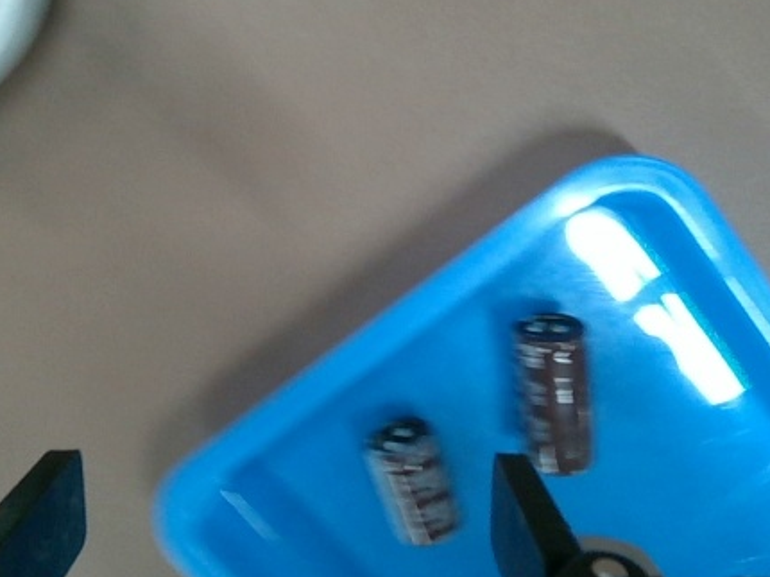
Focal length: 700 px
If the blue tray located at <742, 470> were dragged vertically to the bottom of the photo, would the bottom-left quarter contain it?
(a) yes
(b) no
b
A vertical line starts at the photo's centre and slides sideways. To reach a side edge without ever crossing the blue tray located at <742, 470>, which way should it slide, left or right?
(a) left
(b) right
a
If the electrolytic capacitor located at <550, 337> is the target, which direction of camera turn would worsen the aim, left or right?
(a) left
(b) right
a
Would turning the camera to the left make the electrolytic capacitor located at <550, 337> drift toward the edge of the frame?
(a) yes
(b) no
a
